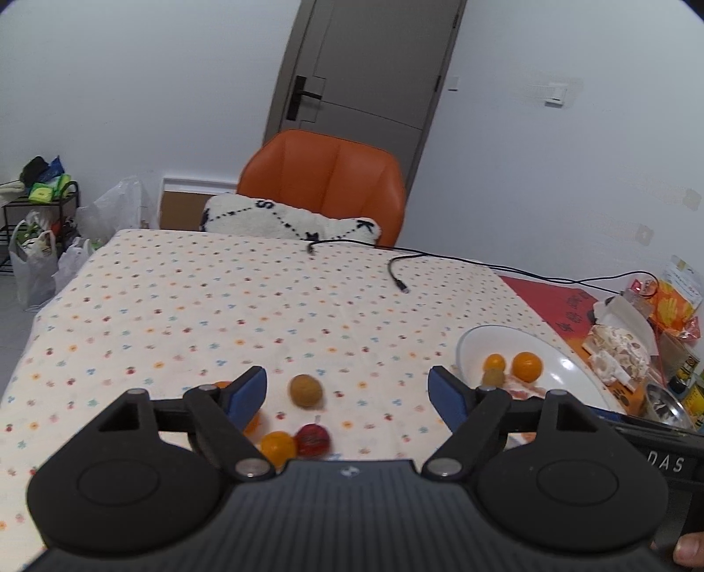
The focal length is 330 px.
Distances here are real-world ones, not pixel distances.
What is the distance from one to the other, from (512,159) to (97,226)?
6.077ft

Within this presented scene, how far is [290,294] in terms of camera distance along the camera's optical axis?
0.39 m

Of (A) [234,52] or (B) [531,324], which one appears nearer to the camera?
(B) [531,324]

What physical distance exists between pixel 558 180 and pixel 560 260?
0.29 metres

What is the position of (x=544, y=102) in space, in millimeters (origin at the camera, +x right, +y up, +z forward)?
(760, 747, 950)

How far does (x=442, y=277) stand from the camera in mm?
558

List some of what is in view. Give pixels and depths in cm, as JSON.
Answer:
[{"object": "orange padded chair", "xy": [326, 179], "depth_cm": 92.6}, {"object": "small glossy orange fruit", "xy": [276, 447], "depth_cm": 18.9}, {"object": "red round fruit", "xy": [313, 439], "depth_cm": 20.5}, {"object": "brownish-yellow round fruit", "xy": [305, 389], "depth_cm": 24.0}]

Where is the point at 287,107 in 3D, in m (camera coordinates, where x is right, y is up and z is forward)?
(-0.311, 0.928, 1.420)

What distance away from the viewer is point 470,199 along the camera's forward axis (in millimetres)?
1392

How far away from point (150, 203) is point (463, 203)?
150.5 cm

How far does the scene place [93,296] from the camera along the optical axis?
0.27 m

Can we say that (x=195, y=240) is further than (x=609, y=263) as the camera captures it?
No

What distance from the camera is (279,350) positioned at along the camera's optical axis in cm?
29.8

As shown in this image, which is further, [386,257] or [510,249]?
[510,249]

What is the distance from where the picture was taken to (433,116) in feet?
5.41

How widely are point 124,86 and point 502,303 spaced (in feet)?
5.91

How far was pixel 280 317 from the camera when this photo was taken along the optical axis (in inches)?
13.44

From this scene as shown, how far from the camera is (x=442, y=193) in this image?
1586mm
